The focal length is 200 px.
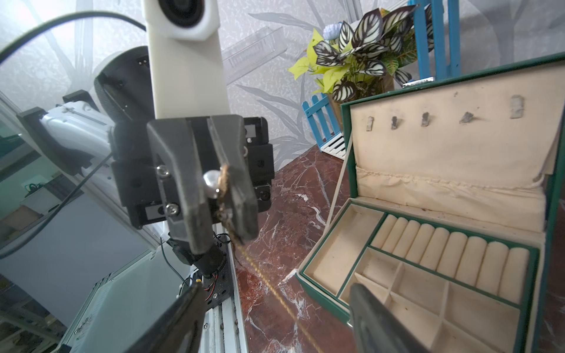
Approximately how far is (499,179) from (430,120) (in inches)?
3.88

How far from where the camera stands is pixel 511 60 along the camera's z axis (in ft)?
1.423

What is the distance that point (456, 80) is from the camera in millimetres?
231

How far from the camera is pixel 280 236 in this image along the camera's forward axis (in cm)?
47.8

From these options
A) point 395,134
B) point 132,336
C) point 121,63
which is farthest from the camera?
point 132,336

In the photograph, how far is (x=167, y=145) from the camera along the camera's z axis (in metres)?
0.089

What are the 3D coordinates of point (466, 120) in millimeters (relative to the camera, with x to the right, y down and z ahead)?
(229, -64, 238)

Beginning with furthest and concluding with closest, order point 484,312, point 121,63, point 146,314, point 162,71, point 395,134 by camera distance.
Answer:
point 146,314 > point 395,134 > point 484,312 > point 121,63 > point 162,71

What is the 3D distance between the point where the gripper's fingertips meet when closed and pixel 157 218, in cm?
9.8

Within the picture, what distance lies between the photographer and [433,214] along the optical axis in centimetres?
28.5

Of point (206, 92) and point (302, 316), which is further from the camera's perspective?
point (302, 316)

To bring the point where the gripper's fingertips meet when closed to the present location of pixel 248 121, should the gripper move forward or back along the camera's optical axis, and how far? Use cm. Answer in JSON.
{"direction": "forward", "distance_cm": 5.6}

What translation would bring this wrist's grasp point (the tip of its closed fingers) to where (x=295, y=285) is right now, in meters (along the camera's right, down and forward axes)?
(0.036, 0.134, 0.271)

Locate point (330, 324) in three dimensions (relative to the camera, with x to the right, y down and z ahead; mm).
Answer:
(81, 201, 293)

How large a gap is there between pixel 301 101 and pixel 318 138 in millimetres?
175

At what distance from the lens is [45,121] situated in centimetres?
27.8

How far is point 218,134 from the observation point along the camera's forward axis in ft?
0.328

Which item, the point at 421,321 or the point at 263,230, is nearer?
the point at 421,321

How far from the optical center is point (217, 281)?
0.453 meters

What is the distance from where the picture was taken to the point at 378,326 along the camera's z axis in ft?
0.224

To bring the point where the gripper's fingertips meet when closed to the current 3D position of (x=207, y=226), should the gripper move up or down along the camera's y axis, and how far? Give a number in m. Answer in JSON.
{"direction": "up", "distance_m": 0.036}

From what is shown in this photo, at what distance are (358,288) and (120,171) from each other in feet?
0.476

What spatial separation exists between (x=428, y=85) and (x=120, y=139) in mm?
323

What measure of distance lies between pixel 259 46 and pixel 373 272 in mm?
675

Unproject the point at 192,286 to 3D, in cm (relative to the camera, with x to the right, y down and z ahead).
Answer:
(-3.8, 4.6, 9.0)

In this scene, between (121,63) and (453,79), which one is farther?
(453,79)

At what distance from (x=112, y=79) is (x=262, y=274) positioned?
381mm
